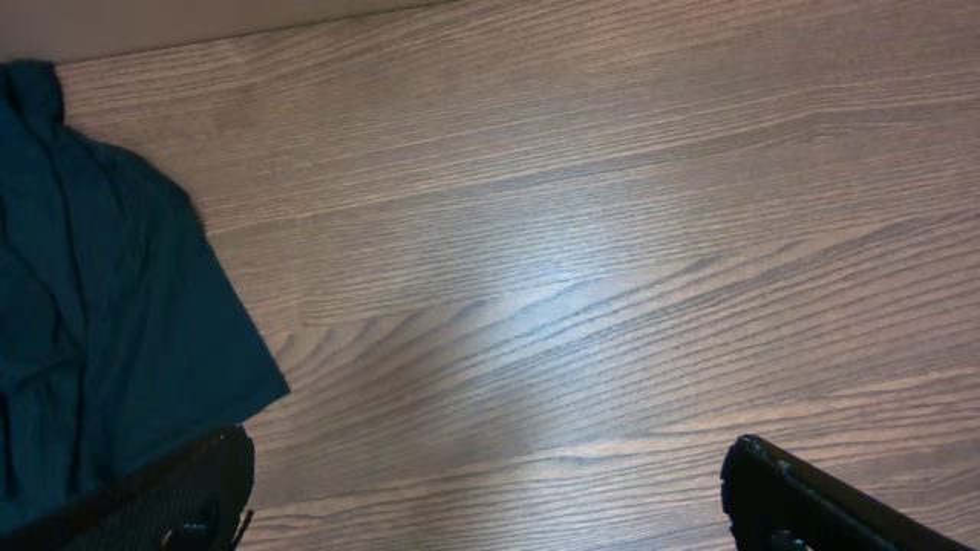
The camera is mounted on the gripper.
(1) Tell me whether the black garment @ <138, 366> sits left of the fingers. Answer yes or no.
Solution: Yes
(2) How far should the end effector advance along its axis to be level with the black garment @ <138, 366> in cm? No need to be exact. Reply in plain English.
Solution: The axial distance from the jaws to the black garment @ <138, 366> is 23 cm.
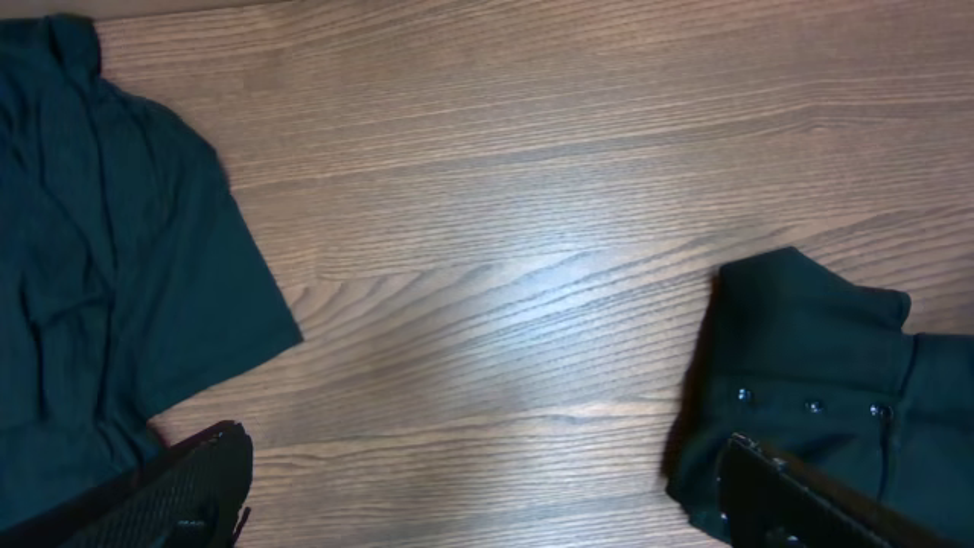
(3) Tell me whether the fabric @ <143, 306> sits left of the fingers. Answer yes or no.
Solution: Yes
(4) How far should the end effector advance along its axis to be level with the fabric @ <143, 306> in cm? No need to be exact. Reply in plain English.
Solution: The axial distance from the jaws to the fabric @ <143, 306> is 26 cm.
